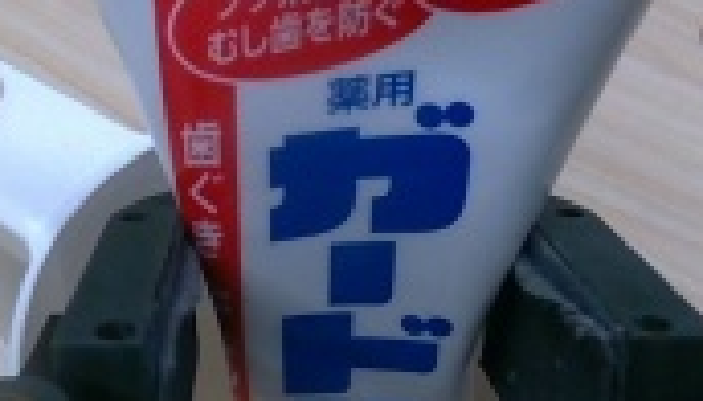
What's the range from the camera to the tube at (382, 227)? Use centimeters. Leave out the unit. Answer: 8.1
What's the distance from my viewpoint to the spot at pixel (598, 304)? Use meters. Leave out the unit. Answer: 0.079
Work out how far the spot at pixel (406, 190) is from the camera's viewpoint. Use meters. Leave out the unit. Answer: 0.078
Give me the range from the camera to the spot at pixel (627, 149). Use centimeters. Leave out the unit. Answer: 25.7
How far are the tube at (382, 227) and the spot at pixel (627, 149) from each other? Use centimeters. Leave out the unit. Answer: 19.2
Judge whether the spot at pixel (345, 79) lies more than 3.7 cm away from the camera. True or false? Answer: true
